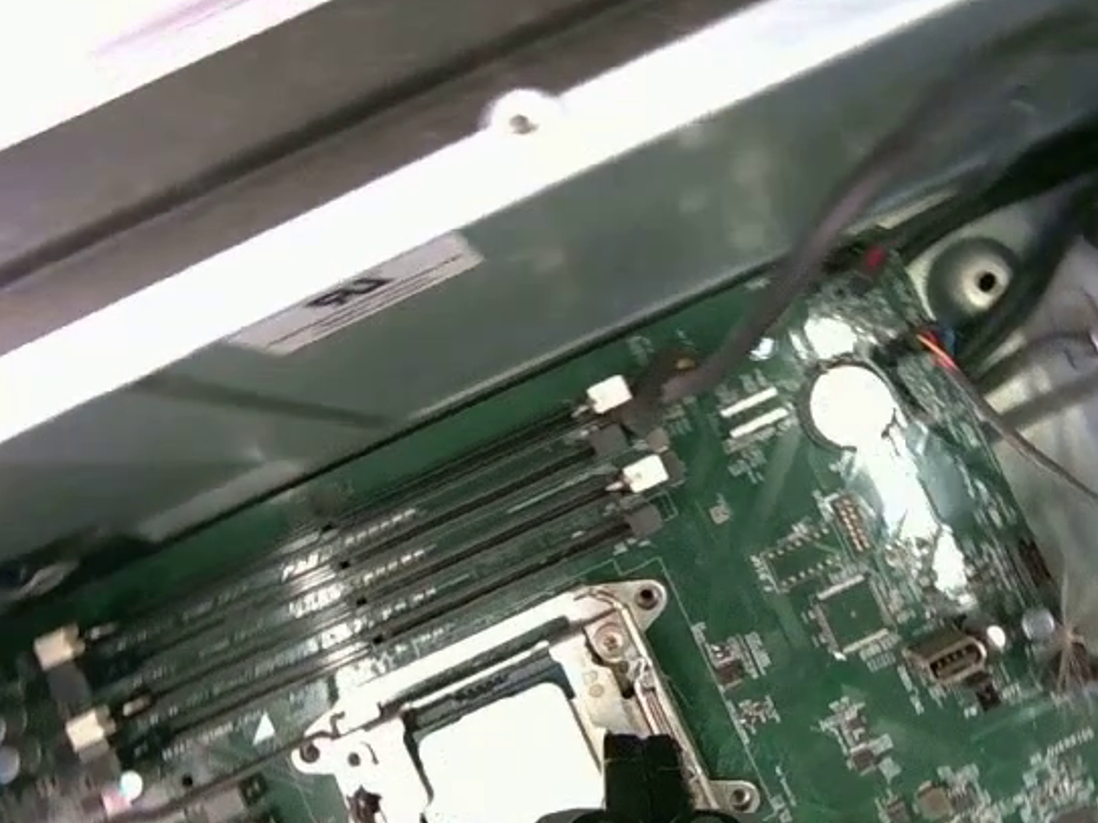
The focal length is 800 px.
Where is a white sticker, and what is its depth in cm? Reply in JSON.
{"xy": [404, 276], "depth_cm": 9.9}
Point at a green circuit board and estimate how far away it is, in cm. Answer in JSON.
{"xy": [809, 556], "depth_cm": 20.4}
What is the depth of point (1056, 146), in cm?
22.0
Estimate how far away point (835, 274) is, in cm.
20.6
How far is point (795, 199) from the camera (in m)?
0.153
